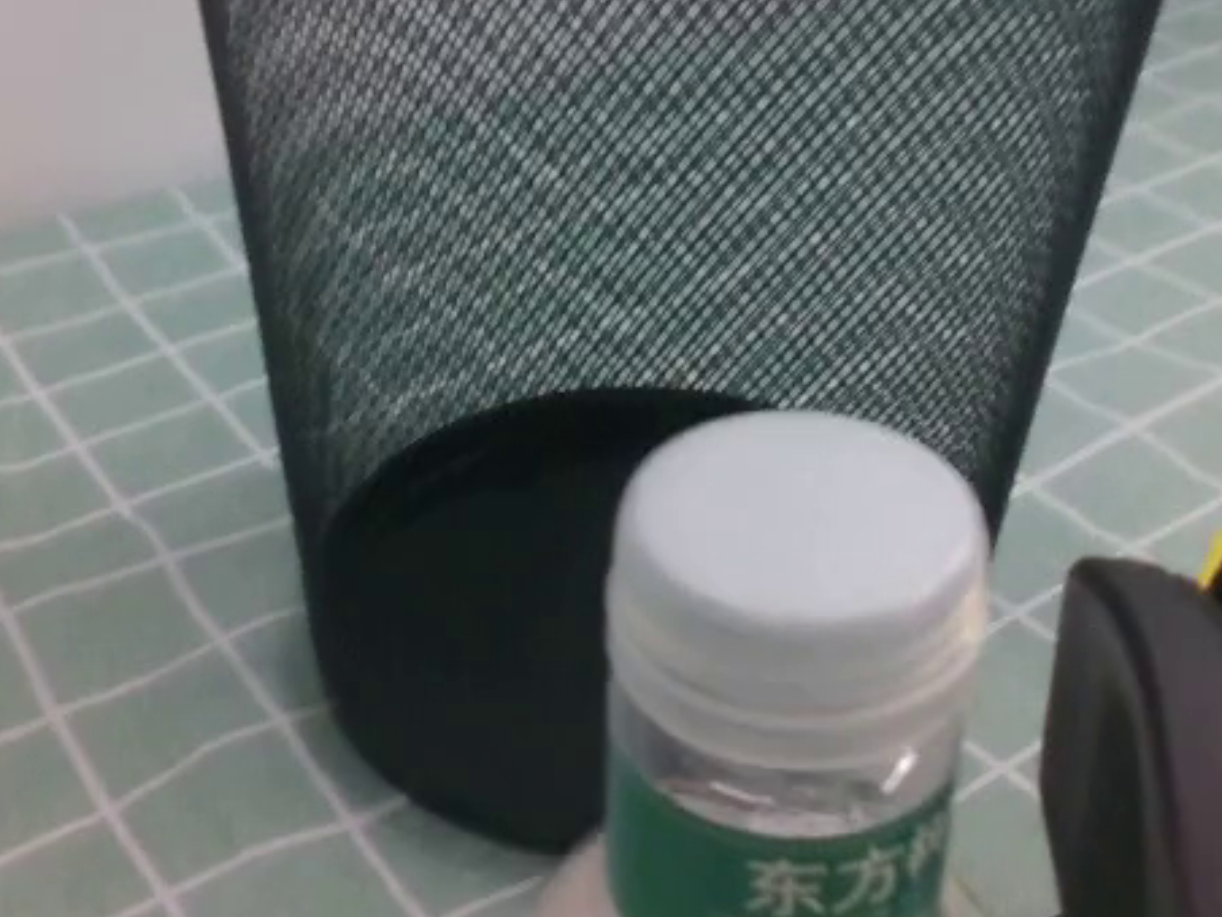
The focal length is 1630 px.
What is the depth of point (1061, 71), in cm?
29.7
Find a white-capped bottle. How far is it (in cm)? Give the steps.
Location: (796, 720)
Endpoints: (610, 681), (969, 699)
Span in pixels = √((969 − 610)² + (699 − 681)²) = 359 px
Real span ≈ 3.7 cm
Depth = focal length × real span / span in pixels = 1630 × 3.7 / 359 = 16.8 cm
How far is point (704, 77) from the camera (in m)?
0.278
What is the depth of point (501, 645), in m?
0.355
